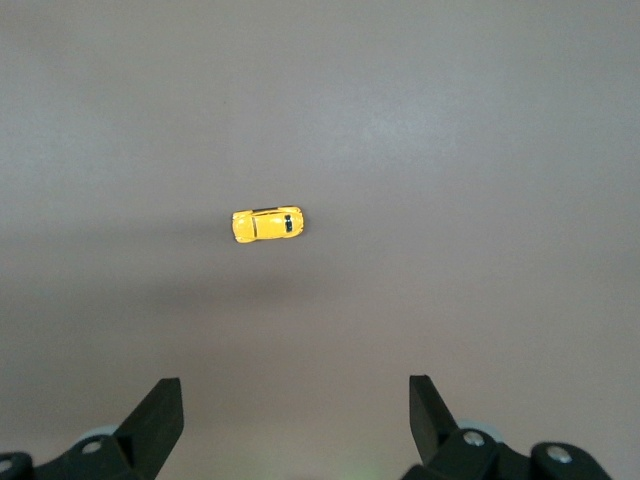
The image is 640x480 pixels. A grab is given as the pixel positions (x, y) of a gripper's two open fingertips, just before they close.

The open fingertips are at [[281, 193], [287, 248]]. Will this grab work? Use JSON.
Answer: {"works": true}

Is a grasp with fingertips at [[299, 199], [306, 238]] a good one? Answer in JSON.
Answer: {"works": false, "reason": "slips"}

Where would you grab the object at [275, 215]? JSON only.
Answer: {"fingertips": [[265, 203], [271, 242]]}

